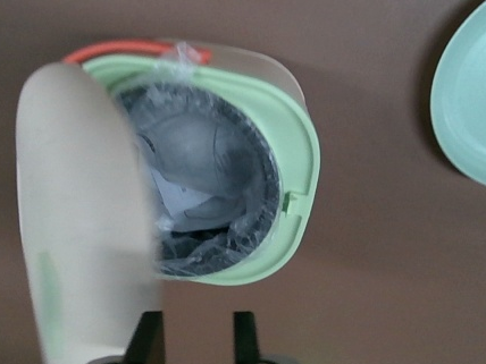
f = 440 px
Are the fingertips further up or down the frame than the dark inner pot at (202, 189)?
Down
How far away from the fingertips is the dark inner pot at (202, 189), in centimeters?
Approximately 15 cm
